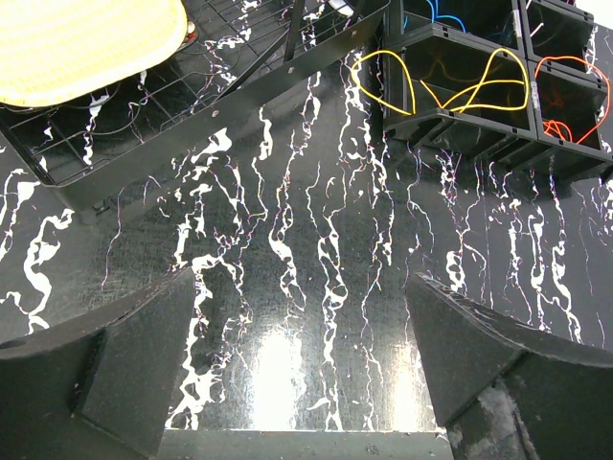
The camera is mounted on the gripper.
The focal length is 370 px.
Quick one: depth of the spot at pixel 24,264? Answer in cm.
32.4

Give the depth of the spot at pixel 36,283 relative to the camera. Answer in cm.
32.3

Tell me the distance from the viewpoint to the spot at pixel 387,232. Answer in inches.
17.4

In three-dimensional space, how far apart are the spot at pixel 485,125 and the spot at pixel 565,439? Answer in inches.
16.8

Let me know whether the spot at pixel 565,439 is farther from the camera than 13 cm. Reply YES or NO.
NO

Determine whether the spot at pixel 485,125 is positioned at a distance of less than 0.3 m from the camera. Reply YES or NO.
NO

